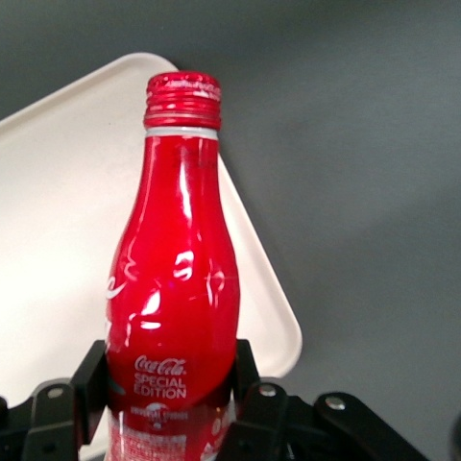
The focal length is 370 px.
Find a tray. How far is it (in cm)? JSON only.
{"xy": [0, 230], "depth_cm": 28.8}
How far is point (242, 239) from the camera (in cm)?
28.3
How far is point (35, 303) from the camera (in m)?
0.294
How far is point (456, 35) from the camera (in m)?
0.264
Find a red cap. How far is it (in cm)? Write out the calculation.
Pixel: (183, 98)
Edge pixels: (146, 98), (219, 100)
Size in the image = √((219 - 146)² + (100 - 98)²) = 73 px
Actual size ≈ 2.5 cm
Distance from the camera = focal length · actual size / size in the image = 370 · 2.5 / 73 = 12.7 cm
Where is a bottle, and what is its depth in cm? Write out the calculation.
Pixel: (173, 295)
Edge pixels: (113, 265), (237, 267)
Size in the image = √((237 - 113)² + (267 - 265)²) = 124 px
Actual size ≈ 4.3 cm
Distance from the camera = focal length · actual size / size in the image = 370 · 4.3 / 124 = 12.8 cm
